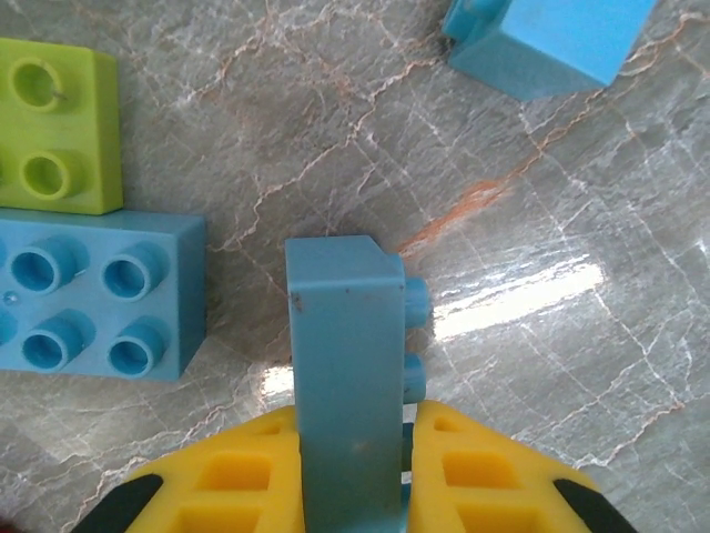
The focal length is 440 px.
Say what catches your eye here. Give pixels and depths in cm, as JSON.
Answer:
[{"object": "grey table", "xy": [533, 278], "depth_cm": 10.7}, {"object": "lime green brick", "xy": [56, 139], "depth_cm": 8.4}, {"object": "flat blue brick", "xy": [94, 291], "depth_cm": 8.4}]

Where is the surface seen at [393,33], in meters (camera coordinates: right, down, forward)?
(0.009, -0.048, 0.090)

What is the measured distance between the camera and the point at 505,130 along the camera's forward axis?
96mm

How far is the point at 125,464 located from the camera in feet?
0.39

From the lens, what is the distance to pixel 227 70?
91 millimetres

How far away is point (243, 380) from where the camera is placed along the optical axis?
0.367 ft

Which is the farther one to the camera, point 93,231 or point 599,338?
point 599,338

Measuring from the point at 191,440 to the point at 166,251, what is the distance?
61mm

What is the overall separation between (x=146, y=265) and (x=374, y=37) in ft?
0.21

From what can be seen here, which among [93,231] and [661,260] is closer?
[93,231]

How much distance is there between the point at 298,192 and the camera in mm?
99

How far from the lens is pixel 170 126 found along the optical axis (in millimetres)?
93

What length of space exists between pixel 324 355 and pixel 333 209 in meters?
0.04

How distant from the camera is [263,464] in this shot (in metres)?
0.07

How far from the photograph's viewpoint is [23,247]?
0.08m

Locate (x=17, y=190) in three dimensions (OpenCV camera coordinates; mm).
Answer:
(-66, -15, 86)
